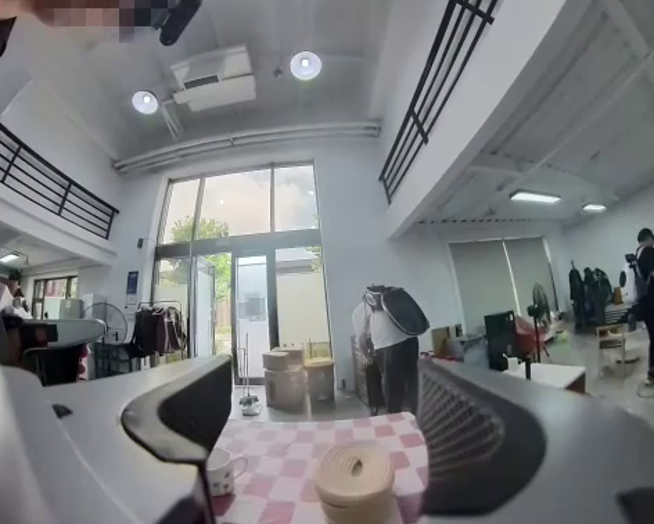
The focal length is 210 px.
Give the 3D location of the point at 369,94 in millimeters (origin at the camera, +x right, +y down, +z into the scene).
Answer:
(845, -3230, 3362)

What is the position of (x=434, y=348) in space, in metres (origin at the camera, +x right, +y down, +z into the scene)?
(1.755, 1.410, 3.066)

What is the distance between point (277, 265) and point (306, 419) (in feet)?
8.268

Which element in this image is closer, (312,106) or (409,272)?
(409,272)

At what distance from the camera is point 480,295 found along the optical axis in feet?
11.389

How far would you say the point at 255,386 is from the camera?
3.130 meters

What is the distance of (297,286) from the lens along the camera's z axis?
3.647 meters

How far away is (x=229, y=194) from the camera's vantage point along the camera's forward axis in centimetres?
406.1

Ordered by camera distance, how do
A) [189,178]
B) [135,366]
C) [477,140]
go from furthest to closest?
[189,178] > [135,366] > [477,140]

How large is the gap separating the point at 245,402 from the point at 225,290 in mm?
2117

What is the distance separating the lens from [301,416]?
209.8 cm

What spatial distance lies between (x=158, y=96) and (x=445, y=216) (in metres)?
6.381

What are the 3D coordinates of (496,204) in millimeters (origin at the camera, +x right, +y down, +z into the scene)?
(2937, -981, 2982)

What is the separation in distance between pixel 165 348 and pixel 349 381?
2.996 metres

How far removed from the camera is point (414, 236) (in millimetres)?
3621

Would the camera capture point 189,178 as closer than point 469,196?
No

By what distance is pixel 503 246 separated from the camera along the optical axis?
3784 millimetres

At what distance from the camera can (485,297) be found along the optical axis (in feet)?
11.404

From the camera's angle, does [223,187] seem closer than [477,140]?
No

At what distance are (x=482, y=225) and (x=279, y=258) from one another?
166.53 inches

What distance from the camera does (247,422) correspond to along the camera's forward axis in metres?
0.675

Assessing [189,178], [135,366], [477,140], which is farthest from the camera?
[189,178]

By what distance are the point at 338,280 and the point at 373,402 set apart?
1872 millimetres
